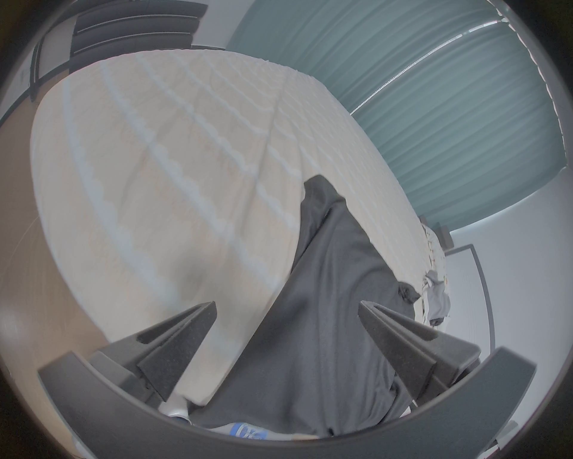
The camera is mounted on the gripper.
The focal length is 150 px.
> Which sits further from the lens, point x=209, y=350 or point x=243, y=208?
Point x=243, y=208.
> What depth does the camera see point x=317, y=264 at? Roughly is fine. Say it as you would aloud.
Nineteen centimetres.
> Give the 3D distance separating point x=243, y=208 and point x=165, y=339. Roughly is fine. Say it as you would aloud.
Fourteen centimetres.
